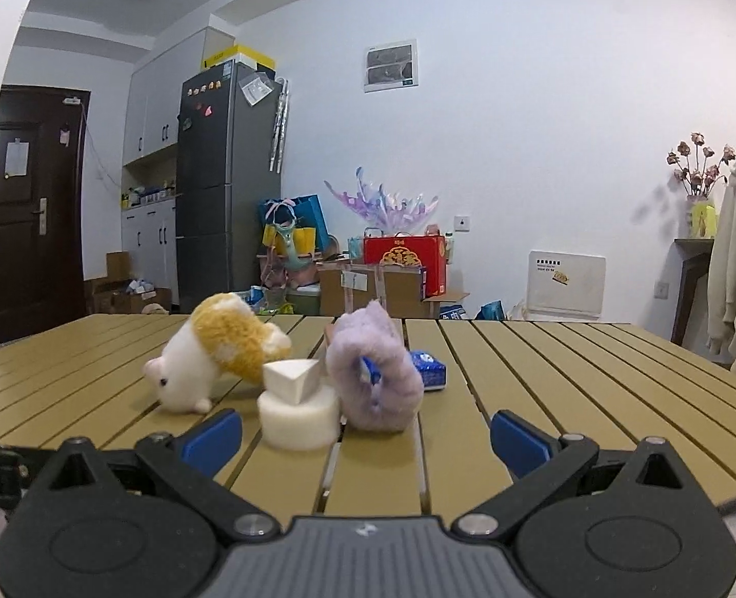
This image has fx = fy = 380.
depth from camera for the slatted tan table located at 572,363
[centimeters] Somewhere near 42.3cm.
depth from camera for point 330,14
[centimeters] Somewhere near 219.6cm.
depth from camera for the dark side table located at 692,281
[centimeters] Somewhere near 145.8cm.
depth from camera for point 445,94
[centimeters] Somewhere near 199.9cm.
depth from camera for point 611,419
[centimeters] Somewhere near 27.7cm.
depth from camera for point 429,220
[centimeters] Somewhere near 216.2cm.
